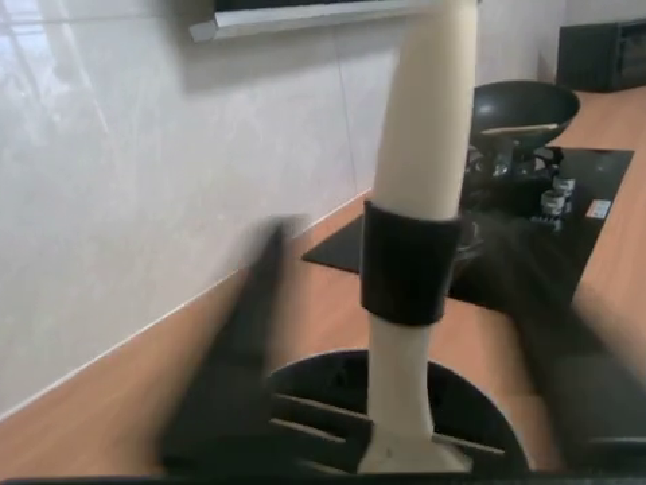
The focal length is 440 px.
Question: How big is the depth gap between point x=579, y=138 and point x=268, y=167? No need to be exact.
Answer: Around 326 millimeters deeper.

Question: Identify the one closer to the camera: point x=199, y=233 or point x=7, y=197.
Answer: I'd say point x=7, y=197.

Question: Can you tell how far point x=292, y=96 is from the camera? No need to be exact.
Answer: I'd estimate 755 millimeters.

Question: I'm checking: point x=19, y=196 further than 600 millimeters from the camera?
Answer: no

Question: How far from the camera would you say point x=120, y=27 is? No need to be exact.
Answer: Close to 528 millimeters.

